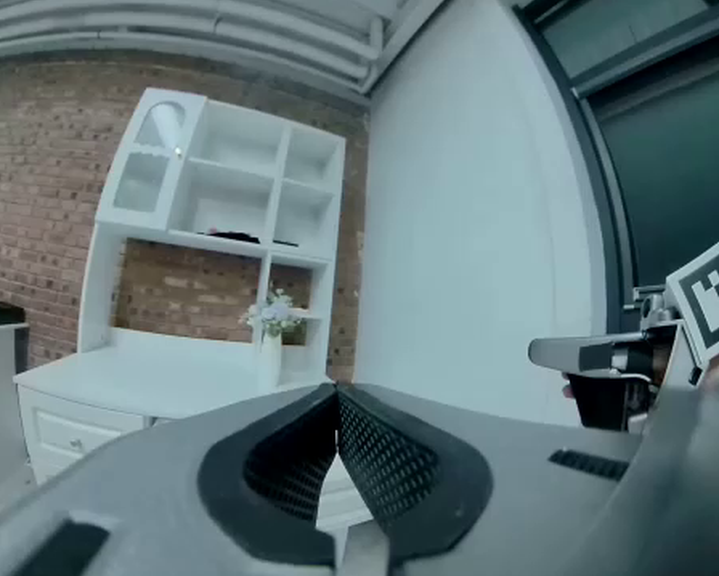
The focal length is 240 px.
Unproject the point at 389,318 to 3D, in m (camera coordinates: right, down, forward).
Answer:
(0.144, 0.148, 1.181)

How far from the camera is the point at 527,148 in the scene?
630mm

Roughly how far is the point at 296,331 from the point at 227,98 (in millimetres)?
1428

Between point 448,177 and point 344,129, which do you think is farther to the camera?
point 344,129

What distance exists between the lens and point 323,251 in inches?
43.34

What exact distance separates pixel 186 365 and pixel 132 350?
0.904 feet

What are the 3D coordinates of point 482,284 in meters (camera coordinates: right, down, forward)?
(0.404, -0.006, 0.774)

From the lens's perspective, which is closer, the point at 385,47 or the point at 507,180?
the point at 507,180

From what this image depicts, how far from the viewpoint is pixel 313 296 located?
1.16 metres

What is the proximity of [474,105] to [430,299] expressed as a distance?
808mm

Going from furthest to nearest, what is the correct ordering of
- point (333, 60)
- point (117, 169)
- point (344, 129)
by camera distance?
point (344, 129) > point (333, 60) > point (117, 169)

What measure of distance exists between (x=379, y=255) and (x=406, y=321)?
0.41 meters

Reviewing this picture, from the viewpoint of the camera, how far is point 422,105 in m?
1.05

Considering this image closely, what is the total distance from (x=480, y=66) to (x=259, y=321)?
1316 mm

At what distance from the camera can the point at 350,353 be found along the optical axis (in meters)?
1.39

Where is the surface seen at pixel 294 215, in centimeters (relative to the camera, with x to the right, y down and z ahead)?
(-33.3, -37.4, 118.4)

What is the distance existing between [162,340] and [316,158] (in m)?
1.21

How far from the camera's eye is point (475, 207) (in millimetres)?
807

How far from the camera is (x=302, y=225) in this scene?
3.956ft

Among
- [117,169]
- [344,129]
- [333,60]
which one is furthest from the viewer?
[344,129]

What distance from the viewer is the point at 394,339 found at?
3.709 ft

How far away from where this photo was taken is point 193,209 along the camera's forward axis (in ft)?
3.07

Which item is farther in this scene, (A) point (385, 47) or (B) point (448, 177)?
(A) point (385, 47)
